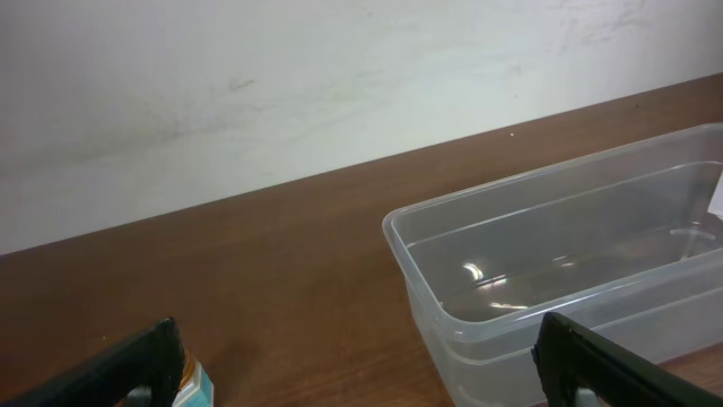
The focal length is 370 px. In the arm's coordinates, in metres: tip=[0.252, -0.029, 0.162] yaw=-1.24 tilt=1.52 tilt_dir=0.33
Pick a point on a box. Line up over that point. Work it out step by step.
Box: pixel (583, 237)
Going straight down, the gripper lands: below the image
Error right in the image ≈ 0.186 m
Error up in the image ≈ 0.218 m
Image right, in the arm's axes = (cos(yaw), sin(yaw)) = (cos(-1.24), sin(-1.24)) = (0.325, -0.946)
Image up, in the arm's axes = (-sin(yaw), cos(yaw)) = (0.946, 0.325)
Move = error right * image right + error up * image up = 0.186 * (0.325, -0.946) + 0.218 * (0.946, 0.325) = (0.267, -0.105) m
New position = tip + move = (0.252, -0.029) + (0.267, -0.105) = (0.519, -0.134) m
Length of the move = sqrt(0.267^2 + (-0.105)^2) = 0.287 m
Lined up before moving (within 0.02 m)? 0.287 >= 0.02, so no
